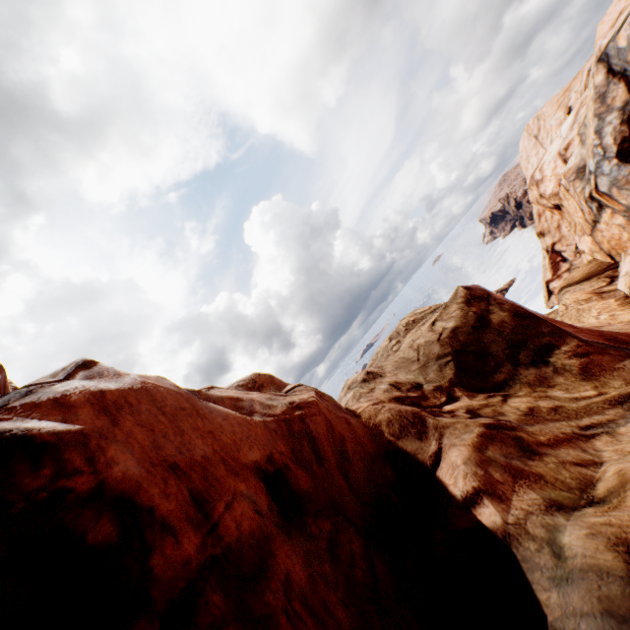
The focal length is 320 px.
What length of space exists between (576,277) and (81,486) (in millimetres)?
36190

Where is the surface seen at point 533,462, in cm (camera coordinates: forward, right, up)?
(514, 356, -240)

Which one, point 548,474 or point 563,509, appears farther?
point 548,474

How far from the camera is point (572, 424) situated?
617cm

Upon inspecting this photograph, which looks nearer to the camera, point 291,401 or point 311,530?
point 311,530

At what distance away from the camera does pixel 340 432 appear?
21.7 ft

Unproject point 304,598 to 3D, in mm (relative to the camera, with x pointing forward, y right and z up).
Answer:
(3537, -116, -3178)

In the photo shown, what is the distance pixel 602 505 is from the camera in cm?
387

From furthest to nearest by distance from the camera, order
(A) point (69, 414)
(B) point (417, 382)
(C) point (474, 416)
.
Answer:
(B) point (417, 382), (C) point (474, 416), (A) point (69, 414)

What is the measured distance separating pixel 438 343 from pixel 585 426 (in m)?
4.92

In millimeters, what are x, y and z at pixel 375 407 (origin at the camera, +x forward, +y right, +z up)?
(8477, 1629, -2477)

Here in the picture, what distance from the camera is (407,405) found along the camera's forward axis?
29.8 ft

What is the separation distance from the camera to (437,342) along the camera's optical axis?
10.8 metres

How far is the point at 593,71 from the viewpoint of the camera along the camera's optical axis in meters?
18.9

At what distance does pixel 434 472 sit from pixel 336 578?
245cm

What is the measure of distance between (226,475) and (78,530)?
6.07 feet

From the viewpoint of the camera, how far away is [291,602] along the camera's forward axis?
328cm

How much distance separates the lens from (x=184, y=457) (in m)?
3.86

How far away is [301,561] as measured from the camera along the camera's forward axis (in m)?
3.99

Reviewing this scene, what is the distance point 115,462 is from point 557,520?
500cm

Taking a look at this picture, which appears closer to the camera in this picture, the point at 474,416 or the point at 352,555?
the point at 352,555

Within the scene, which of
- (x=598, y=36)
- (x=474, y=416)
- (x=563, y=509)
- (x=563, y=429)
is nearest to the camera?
(x=563, y=509)

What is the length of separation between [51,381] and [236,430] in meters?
2.77
